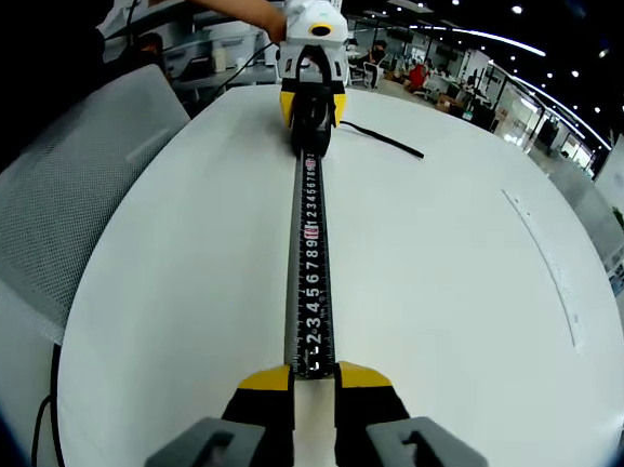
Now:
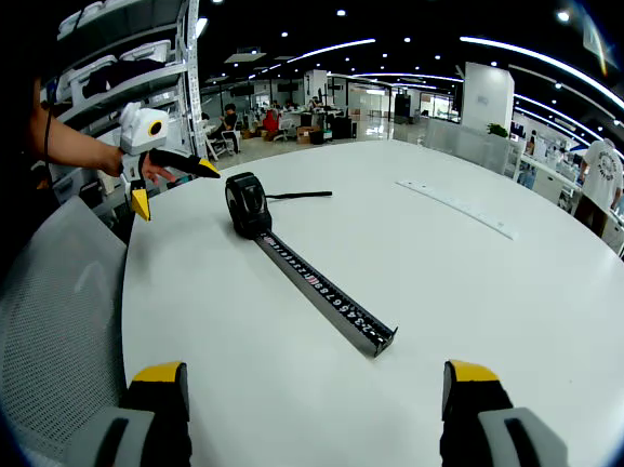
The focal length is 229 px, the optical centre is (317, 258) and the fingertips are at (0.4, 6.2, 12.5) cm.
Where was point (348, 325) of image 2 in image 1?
[295, 318]
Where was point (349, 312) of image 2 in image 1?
[313, 302]
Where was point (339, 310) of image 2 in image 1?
[303, 291]
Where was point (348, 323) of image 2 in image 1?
[297, 316]
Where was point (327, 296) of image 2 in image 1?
[307, 263]
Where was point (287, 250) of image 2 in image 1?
[318, 182]
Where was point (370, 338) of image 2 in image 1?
[303, 356]
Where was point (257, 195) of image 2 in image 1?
[320, 106]
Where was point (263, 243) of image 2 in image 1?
[300, 164]
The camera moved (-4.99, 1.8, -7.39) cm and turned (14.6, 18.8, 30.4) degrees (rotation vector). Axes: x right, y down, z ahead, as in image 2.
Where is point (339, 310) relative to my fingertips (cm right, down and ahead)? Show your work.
Same point in image 1: (303, 291)
Lens distortion: small
Corrected for the turn = (303, 291) rotated by (-14.6, -18.8, -30.4) degrees = (261, 381)
Disparity in x = 261 - 339 = -78 px
Pixels from centre = 261 - 317 = -56 px
Depth = (focal length * move right - pixels from centre * move ahead) / disparity = (229 * (-4.99) - (-56) * (-7.39)) / (-78) = (-1142.71 - 413.84) / (-78) = -1556.55 / (-78) = 20.0 cm
Right of the camera ~ 1.9 cm
Down from the camera ~ 4.7 cm
From the fingertips = (right, down, depth) - fingertips = (1.9, 4.7, 20.0) - (0.4, 6.2, 12.5) = (1.5, -1.5, 7.5) cm
Is that point where the fingertips would close? no
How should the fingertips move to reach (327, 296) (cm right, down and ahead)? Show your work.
Same point in image 1: (307, 263)
Lens distortion: small
Corrected for the turn = (307, 263) rotated by (-14.6, -18.8, -30.4) degrees = (250, 349)
Disparity in x = 250 - 327 = -77 px
Pixels from centre = 250 - 317 = -67 px
Depth = (focal length * move right - pixels from centre * move ahead) / disparity = (229 * (-4.99) - (-67) * (-7.39)) / (-77) = (-1142.71 - 495.13) / (-77) = -1637.84 / (-77) = 21.3 cm
Right of the camera = (x - centre x) * depth / focal length = (327 - 317) * 21.3 / 229 = 0.9 cm
Down from the camera = (y - centre y) * depth / focal length = (296 - 258) * 21.3 / 229 = 3.5 cm
From the fingertips = (right, down, depth) - fingertips = (0.9, 3.5, 21.3) - (0.4, 6.2, 12.5) = (0.5, -2.7, 8.8) cm
Is that point where the fingertips would close? no
